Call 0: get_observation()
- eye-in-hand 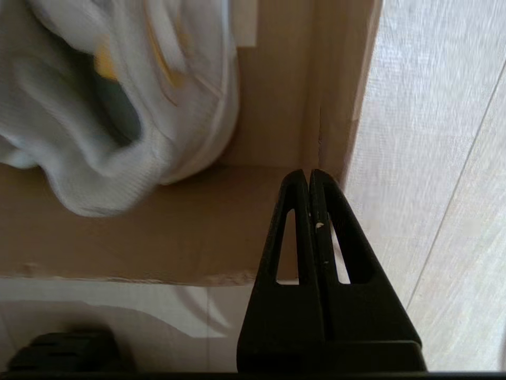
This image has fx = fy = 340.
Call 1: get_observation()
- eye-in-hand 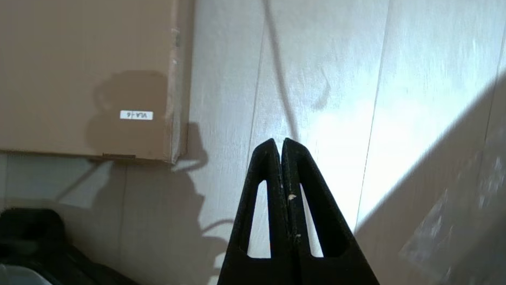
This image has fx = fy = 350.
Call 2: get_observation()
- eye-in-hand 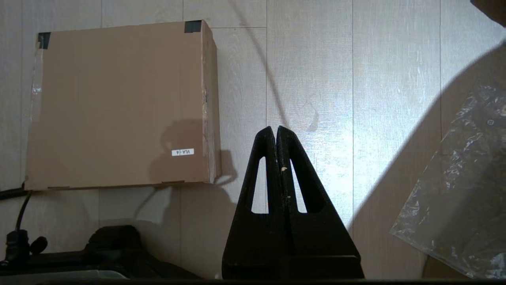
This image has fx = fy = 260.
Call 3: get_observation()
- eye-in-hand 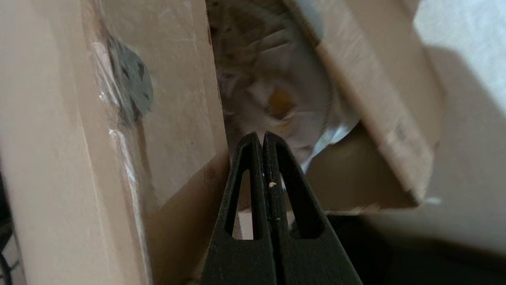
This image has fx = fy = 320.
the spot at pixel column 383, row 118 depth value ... 20 centimeters.
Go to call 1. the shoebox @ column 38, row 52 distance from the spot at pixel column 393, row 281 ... 69 centimeters.
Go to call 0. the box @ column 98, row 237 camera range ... 18 centimeters.
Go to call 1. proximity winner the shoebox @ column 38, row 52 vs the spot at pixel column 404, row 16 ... The shoebox @ column 38, row 52.
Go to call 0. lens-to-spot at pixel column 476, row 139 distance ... 23 centimeters.
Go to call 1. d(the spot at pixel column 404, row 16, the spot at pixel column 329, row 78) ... 18 centimeters.
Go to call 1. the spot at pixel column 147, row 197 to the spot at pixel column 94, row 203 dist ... 9 centimeters.
